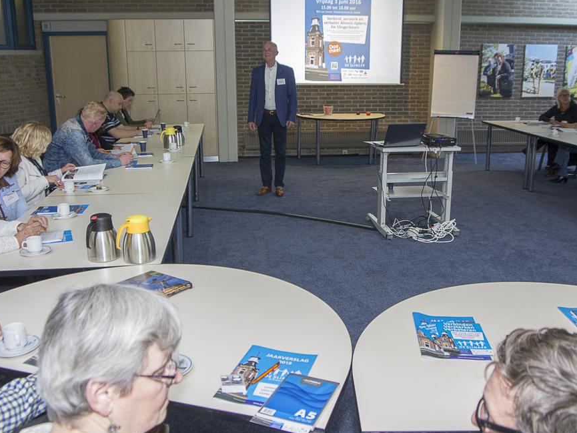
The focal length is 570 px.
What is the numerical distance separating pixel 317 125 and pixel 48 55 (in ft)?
15.3

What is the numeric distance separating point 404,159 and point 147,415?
8.90 meters

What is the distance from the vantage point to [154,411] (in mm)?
1168

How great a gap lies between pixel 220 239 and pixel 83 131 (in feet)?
4.99

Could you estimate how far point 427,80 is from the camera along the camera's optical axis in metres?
10.00

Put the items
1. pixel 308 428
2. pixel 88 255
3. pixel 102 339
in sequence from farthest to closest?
1. pixel 88 255
2. pixel 308 428
3. pixel 102 339

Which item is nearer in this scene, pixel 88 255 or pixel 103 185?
pixel 88 255

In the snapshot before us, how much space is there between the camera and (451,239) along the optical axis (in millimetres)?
5332

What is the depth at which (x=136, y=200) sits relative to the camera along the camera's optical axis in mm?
3688

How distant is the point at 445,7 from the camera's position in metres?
9.42

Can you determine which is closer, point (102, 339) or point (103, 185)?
point (102, 339)

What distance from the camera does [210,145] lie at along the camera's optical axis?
31.0 feet

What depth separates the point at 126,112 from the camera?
7951 millimetres

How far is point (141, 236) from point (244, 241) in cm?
284

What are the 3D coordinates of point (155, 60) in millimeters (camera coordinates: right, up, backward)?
(-2108, 2481, -9187)

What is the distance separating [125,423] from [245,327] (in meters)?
0.82

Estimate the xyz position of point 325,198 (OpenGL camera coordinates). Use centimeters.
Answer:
(44, 22, -690)

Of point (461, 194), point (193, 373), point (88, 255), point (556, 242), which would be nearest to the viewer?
point (193, 373)

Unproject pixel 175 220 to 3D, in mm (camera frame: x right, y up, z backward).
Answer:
(-639, -23, -3250)

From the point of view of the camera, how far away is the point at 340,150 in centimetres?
1009

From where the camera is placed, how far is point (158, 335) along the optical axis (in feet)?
3.78

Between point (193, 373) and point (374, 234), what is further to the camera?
point (374, 234)

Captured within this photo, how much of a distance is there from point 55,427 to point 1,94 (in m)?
8.48
